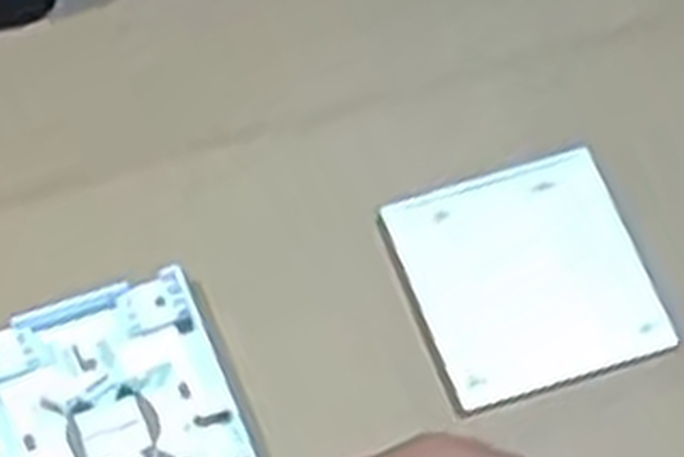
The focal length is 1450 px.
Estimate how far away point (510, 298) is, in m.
0.543
